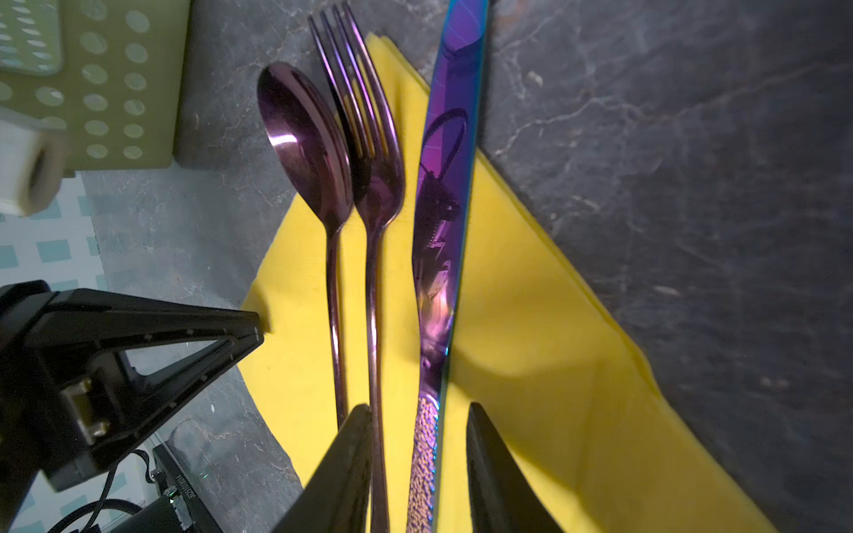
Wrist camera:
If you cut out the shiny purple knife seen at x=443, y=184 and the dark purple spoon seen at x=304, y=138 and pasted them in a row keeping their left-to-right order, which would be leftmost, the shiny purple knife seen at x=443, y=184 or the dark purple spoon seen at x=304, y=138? The dark purple spoon.
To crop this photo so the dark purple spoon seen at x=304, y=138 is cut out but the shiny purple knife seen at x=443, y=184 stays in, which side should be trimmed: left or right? Left.
